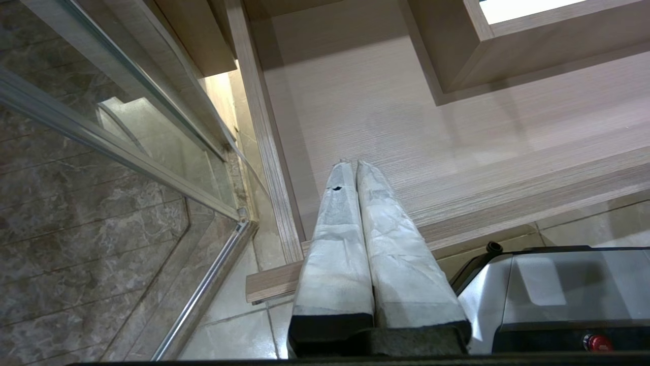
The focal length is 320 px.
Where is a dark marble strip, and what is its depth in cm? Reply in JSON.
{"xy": [152, 225], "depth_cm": 64.3}
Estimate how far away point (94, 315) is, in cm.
59.3
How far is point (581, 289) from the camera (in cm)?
41.1
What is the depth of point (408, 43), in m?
0.477
